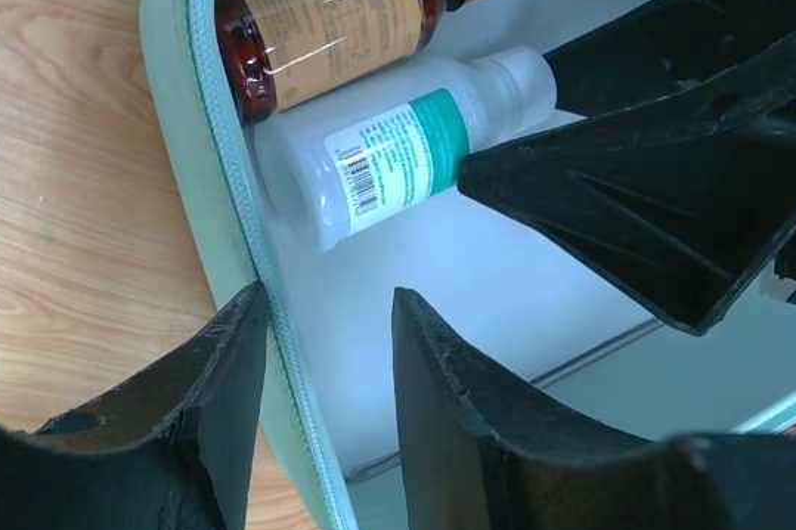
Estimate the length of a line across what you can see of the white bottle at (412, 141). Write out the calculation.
Physical size ≈ 4.0 cm
Edge pixels: (378, 73), (438, 190)
Apparent size = √((438 - 378)² + (190 - 73)²) = 131 px
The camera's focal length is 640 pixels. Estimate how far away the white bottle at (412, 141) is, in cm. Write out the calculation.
Depth = focal length · physical size / apparent size = 640 · 4.0 / 131 = 19.5 cm
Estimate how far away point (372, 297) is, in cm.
24.5
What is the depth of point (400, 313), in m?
0.13
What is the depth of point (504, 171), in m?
0.18
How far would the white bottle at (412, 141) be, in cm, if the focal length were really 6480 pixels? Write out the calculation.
Depth = focal length · physical size / apparent size = 6480 · 4.0 / 131 = 197.9 cm
